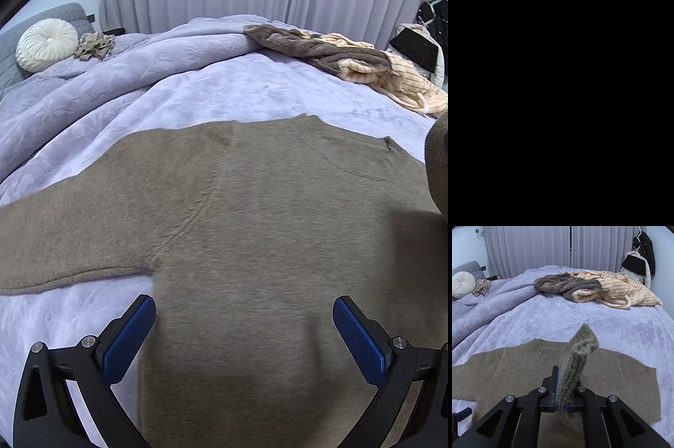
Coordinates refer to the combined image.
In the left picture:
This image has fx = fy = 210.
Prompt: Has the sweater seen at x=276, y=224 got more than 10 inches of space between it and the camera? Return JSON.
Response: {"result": false}

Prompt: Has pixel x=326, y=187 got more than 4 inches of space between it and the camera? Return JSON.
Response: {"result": true}

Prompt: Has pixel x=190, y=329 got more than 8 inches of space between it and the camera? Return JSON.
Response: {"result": false}

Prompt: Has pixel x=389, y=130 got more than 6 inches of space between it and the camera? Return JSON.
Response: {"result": true}

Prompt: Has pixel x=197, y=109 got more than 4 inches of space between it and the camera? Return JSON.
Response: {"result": true}

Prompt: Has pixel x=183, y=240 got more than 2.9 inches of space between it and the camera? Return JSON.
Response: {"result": true}

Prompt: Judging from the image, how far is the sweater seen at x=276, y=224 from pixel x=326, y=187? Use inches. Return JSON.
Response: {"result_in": 2.8}

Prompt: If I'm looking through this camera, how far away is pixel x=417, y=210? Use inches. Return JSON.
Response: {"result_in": 6.7}

